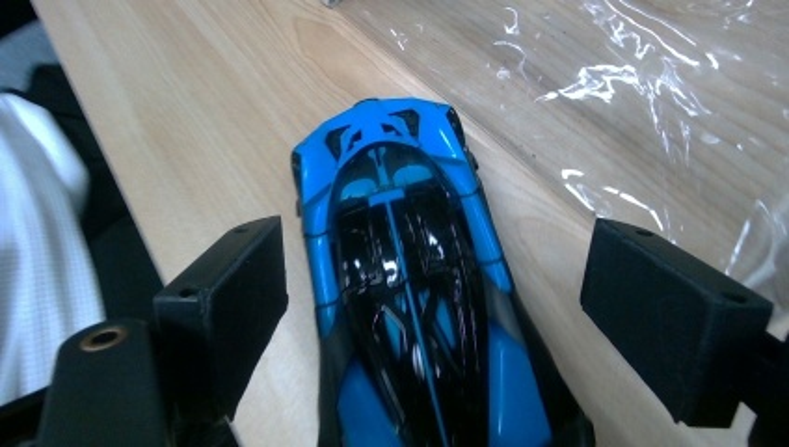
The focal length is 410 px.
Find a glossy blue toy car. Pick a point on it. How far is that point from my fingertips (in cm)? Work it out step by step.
Where the fingertips would meet: at (425, 246), depth ≈ 11.2 cm
Glossy blue toy car: at (428, 384), depth ≈ 10.5 cm
Forward = object depth - fingertip depth = 10.5 - 11.2 = -0.7 cm
Right of the fingertips ≈ 0.0 cm
Down from the fingertips ≈ 3.5 cm
Straight-line distance = sqrt(forward^2 + right^2 + down^2) = sqrt((-0.7)^2 + 0.0^2 + 3.5^2) = 3.6 cm
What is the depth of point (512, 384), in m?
0.104
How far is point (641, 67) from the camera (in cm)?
17.7
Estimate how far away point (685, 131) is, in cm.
16.0
